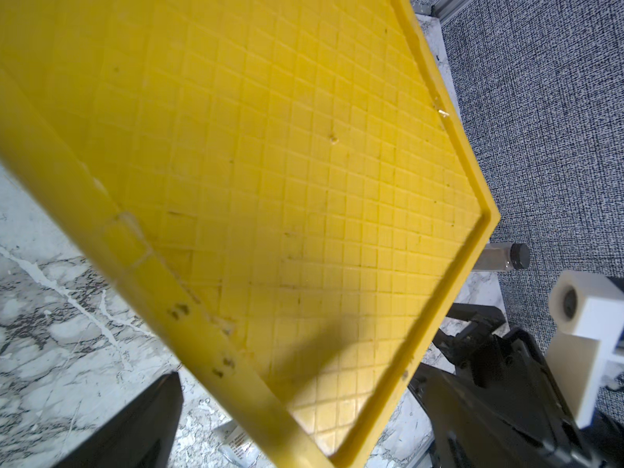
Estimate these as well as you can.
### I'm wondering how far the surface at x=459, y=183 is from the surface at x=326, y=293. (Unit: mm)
116 mm

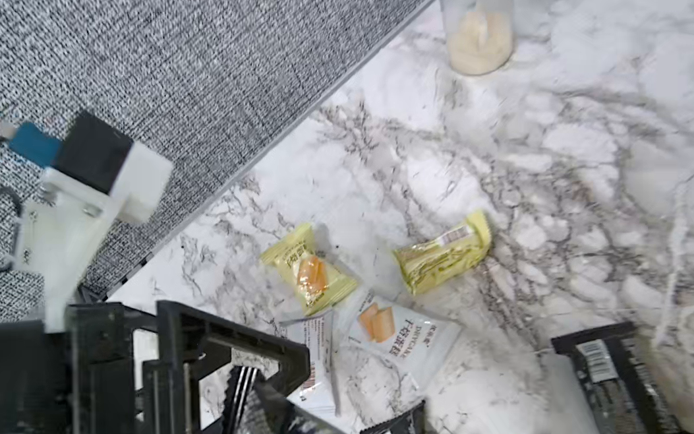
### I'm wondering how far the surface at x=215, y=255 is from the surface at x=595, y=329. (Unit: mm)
363 mm

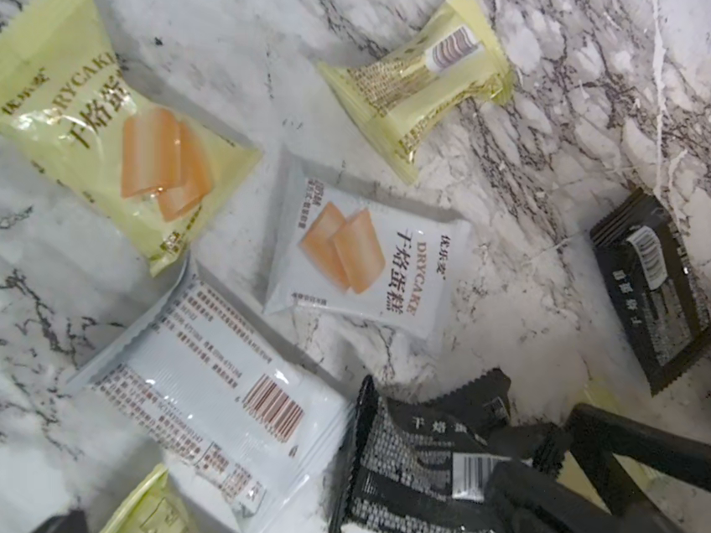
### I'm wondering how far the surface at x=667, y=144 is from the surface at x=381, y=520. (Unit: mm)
236 mm

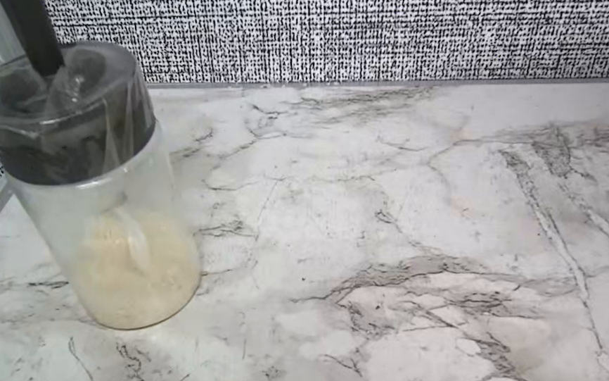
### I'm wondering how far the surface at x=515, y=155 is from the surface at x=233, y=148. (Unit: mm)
189 mm

